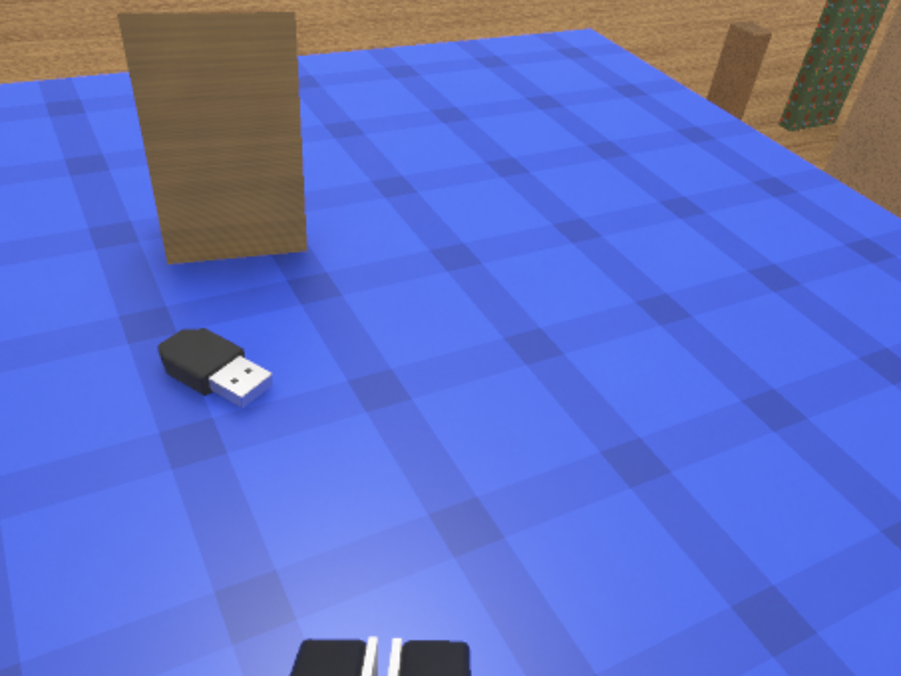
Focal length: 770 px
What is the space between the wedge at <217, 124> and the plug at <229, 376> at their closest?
approximately 0.042 meters
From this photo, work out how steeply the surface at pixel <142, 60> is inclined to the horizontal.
approximately 90 degrees
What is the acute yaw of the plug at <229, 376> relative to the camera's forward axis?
approximately 61 degrees
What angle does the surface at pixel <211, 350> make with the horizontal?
approximately 0 degrees
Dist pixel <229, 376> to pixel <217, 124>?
approximately 0.077 meters
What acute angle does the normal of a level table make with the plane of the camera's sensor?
approximately 39 degrees
